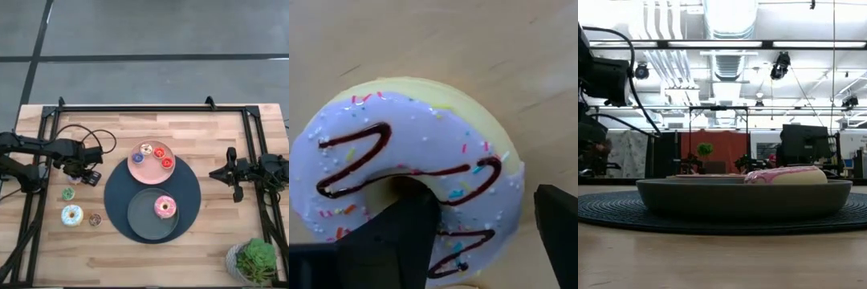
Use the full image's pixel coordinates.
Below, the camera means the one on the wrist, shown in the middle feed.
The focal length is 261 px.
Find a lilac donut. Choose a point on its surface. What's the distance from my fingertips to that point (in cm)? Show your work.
Where the fingertips would meet: at (488, 192), depth ≈ 11.0 cm
Lilac donut: at (405, 153), depth ≈ 7.6 cm
Forward = object depth − fingertip depth = 7.6 − 11.0 = -3.4 cm
Right of the fingertips ≈ -2.7 cm
Down from the fingertips ≈ -1.7 cm
Distance = √(forward² + right² + down²) = √((-3.4)² + (-2.7)² + (-1.7)²) = 4.7 cm
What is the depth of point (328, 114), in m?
0.07
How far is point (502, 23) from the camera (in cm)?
8.9
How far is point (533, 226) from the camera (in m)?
0.12
